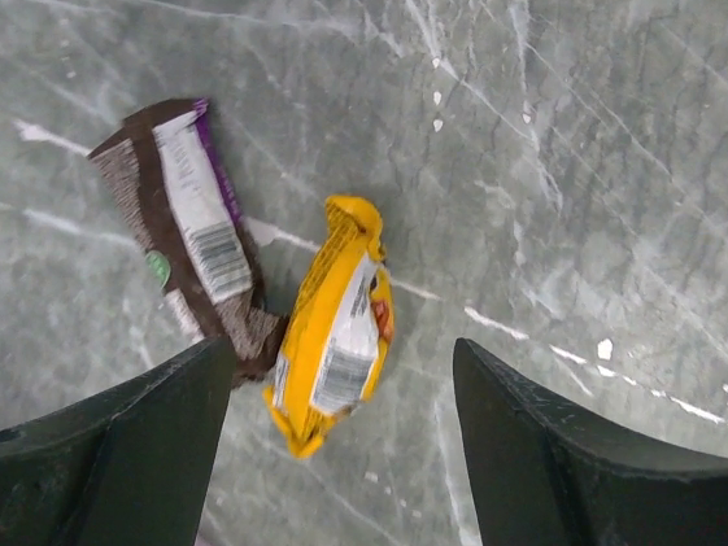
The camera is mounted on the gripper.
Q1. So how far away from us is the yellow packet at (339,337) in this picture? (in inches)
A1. 8in

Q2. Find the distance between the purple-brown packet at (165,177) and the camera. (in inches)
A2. 8in

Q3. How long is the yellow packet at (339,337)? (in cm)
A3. 11cm

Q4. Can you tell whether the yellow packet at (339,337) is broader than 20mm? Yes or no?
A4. Yes

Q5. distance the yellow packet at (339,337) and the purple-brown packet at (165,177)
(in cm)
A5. 10cm

